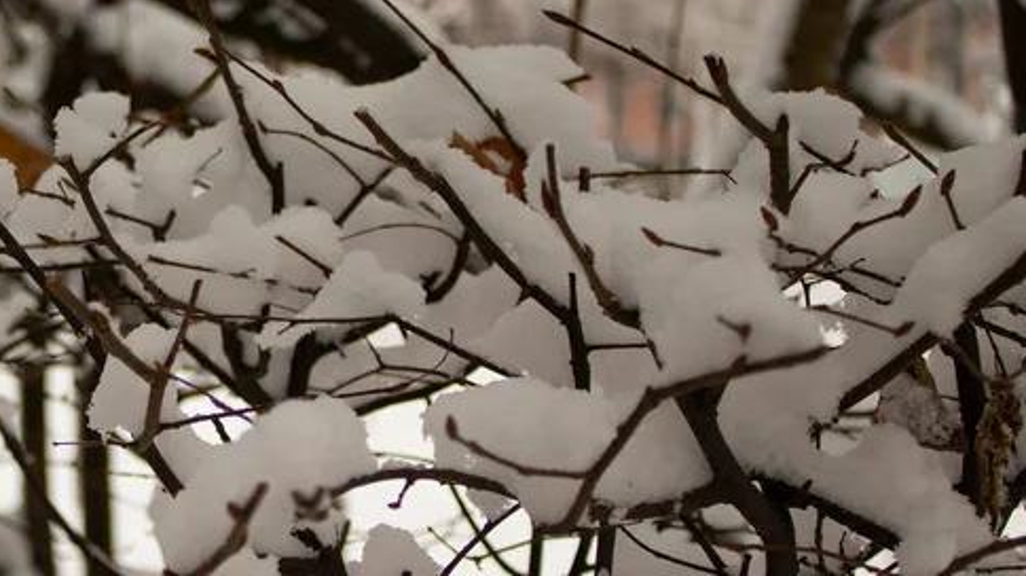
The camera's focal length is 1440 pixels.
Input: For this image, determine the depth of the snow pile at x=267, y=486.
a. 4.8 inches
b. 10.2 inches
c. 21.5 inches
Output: c
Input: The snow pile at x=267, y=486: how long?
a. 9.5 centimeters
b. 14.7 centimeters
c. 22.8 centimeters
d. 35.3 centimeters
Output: a
